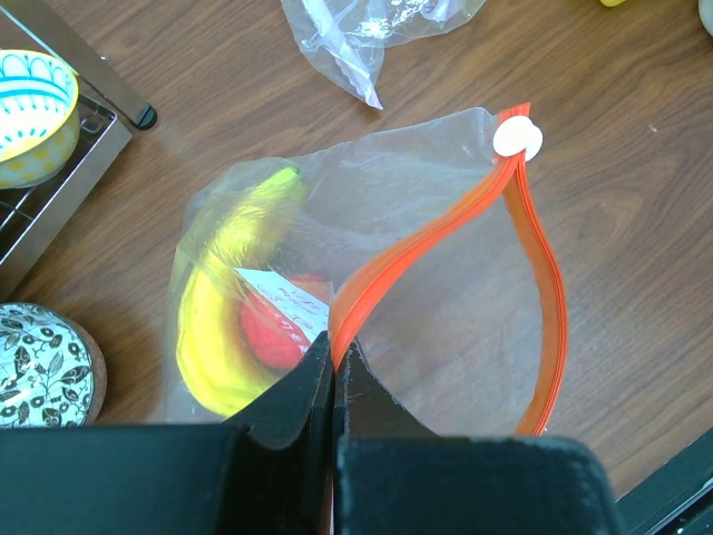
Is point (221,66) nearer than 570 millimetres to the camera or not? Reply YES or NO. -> YES
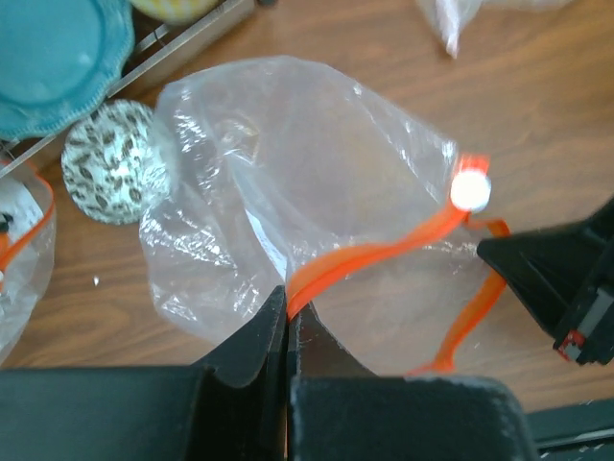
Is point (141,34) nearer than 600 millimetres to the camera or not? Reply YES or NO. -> YES
